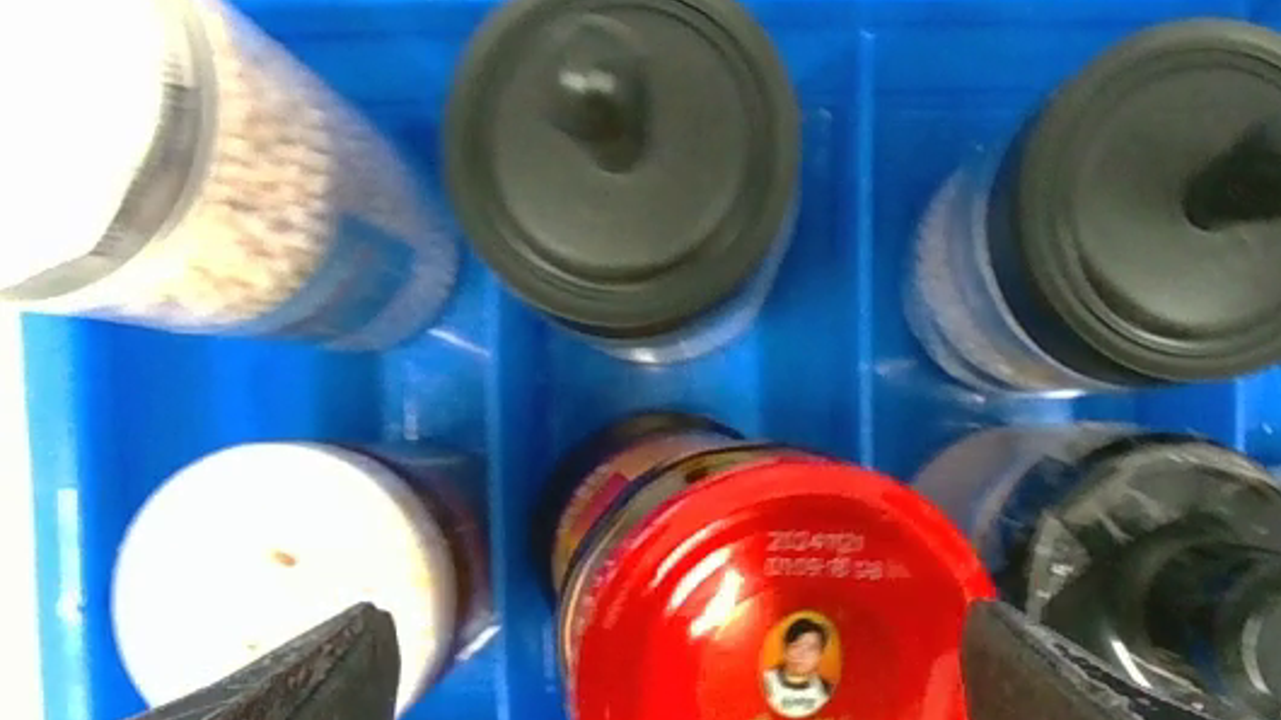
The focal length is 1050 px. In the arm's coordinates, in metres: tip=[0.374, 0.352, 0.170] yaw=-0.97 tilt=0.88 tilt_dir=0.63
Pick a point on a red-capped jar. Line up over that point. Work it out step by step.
Red-capped jar: at (767, 581)
Going straight down, the gripper lands at: (678, 621)
Error right in the image ~ 0.013 m
Error up in the image ~ 0.006 m
Image right, in the arm's axes = (cos(yaw), sin(yaw)) = (cos(-0.97), sin(-0.97)) = (0.565, -0.825)
Image up, in the arm's axes = (-sin(yaw), cos(yaw)) = (0.825, 0.565)
Move = error right * image right + error up * image up = 0.013 * (0.565, -0.825) + 0.006 * (0.825, 0.565) = (0.012, -0.007) m
Target = tip + move = (0.374, 0.352) + (0.012, -0.007) = (0.386, 0.345) m
Length of the move = sqrt(0.012**2 + (-0.007)**2) = 0.014 m
Lined up to begin with (within 0.02 m)? 0.014 < 0.02, so yes
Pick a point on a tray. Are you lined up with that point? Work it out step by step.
Tray: at (929, 30)
Going straight down, the gripper lands at: (678, 621)
Error right in the image ~ 0.048 m
Error up in the image ~ 0.118 m
Image right, in the arm's axes = (cos(yaw), sin(yaw)) = (cos(-0.97), sin(-0.97)) = (0.565, -0.825)
Image up, in the arm's axes = (-sin(yaw), cos(yaw)) = (0.825, 0.565)
Move = error right * image right + error up * image up = 0.048 * (0.565, -0.825) + 0.118 * (0.825, 0.565) = (0.124, 0.027) m
Target = tip + move = (0.374, 0.352) + (0.124, 0.027) = (0.498, 0.379) m
Length of the move = sqrt(0.124**2 + 0.027**2) = 0.127 m
Lined up (within 0.02 m)? 0.127 >= 0.02, so no
